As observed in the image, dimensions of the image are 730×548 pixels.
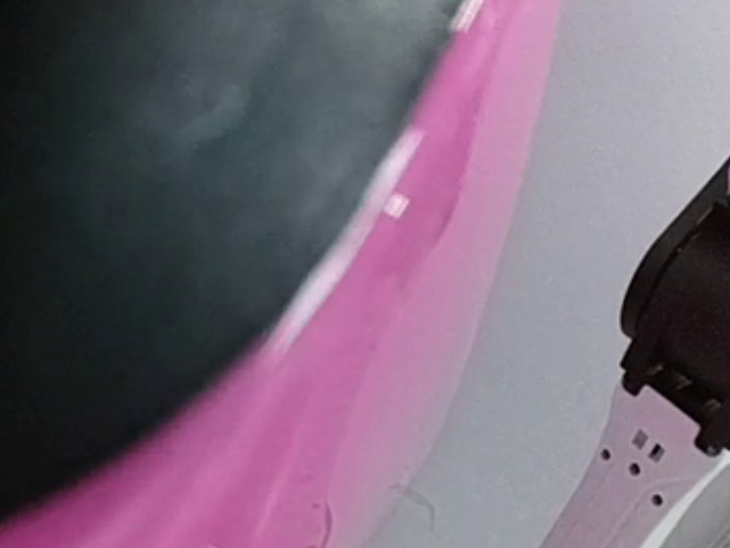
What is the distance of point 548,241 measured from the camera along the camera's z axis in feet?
1.87

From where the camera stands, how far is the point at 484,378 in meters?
0.58

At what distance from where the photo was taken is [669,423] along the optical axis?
0.941ft

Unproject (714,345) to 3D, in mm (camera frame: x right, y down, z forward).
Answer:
(147, 30, 269)

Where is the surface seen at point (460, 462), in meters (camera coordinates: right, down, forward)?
(0.084, 0.160, 0.586)

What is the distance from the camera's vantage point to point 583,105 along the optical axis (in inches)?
21.99

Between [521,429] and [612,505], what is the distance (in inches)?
11.05

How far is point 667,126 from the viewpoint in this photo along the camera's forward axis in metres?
0.57

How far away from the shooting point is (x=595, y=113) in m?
0.56

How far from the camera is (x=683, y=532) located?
610 mm

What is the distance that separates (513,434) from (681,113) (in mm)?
313

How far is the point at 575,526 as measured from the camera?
32.7cm

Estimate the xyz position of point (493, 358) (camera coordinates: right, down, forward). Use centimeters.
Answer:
(10.7, 6.9, 57.7)

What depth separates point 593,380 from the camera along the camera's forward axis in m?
0.59
